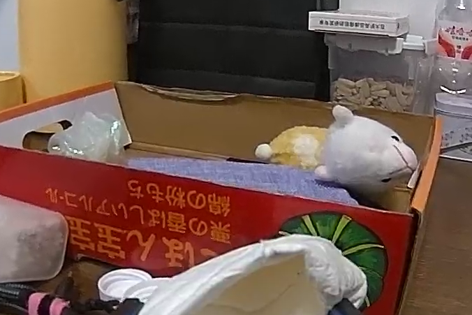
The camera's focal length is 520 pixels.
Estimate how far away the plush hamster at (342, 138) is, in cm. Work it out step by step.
Real span ≈ 4.7 cm
Endpoints: (329, 181), (351, 112)
Apparent span = √((351 - 329)² + (181 - 112)²) = 72 px
Distance from the camera = focal length × real span / apparent span = 520 × 4.7 / 72 = 33.9 cm
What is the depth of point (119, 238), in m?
0.287
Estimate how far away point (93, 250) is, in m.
0.300
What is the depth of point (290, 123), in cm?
46.2
